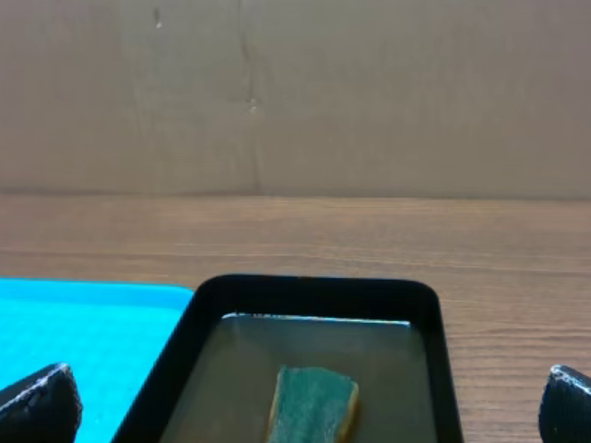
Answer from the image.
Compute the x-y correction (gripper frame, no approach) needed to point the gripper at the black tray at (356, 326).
right 3.8 centimetres, down 17.4 centimetres
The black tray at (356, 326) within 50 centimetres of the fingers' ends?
yes
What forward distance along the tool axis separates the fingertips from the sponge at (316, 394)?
14.4 centimetres
